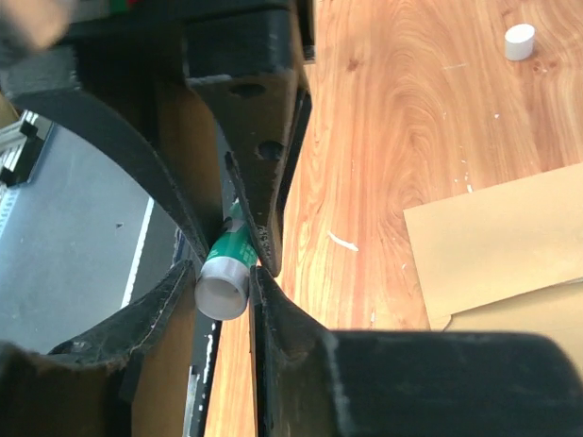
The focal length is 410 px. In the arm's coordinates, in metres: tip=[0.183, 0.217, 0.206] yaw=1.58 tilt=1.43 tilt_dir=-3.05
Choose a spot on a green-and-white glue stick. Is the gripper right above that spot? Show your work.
Green-and-white glue stick: at (221, 287)
Going straight down, the gripper lands at: (222, 273)
Offset right in the picture ≈ 0.003 m
Offset up in the picture ≈ -0.008 m
Picture right, in the arm's axes = (cos(yaw), sin(yaw)) = (cos(1.58), sin(1.58)) = (-0.009, 1.000)
Picture up, in the arm's axes = (-sin(yaw), cos(yaw)) = (-1.000, -0.009)
Move = offset right × picture right + offset up × picture up = 0.003 × (-0.009, 1.000) + (-0.008) × (-1.000, -0.009) = (0.008, 0.003) m
New position = tip + move = (0.183, 0.217) + (0.008, 0.003) = (0.191, 0.220) m
Length of the move = √(0.008² + 0.003²) = 0.009 m
Lined up (within 0.02 m)? 0.009 < 0.02, so yes
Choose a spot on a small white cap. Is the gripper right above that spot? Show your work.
Small white cap: at (518, 37)
Going straight down, the gripper lands at: (222, 273)
Offset right in the picture ≈ 0.172 m
Offset up in the picture ≈ 0.238 m
Picture right, in the arm's axes = (cos(yaw), sin(yaw)) = (cos(1.58), sin(1.58)) = (-0.009, 1.000)
Picture up, in the arm's axes = (-sin(yaw), cos(yaw)) = (-1.000, -0.009)
Move = offset right × picture right + offset up × picture up = 0.172 × (-0.009, 1.000) + 0.238 × (-1.000, -0.009) = (-0.240, 0.170) m
New position = tip + move = (0.183, 0.217) + (-0.240, 0.170) = (-0.057, 0.387) m
Length of the move = √((-0.240)² + 0.170²) = 0.294 m
Lined up (within 0.02 m)? 0.294 ≥ 0.02, so no
